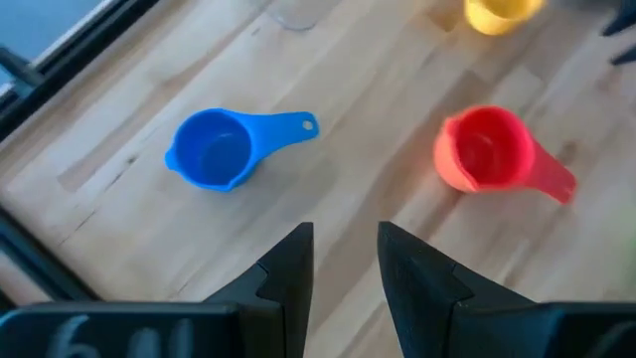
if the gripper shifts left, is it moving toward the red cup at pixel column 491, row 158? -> No.
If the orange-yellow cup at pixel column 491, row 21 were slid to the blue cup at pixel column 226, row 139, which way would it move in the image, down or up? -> Down.
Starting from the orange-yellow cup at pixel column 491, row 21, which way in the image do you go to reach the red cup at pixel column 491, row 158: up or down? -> Down.
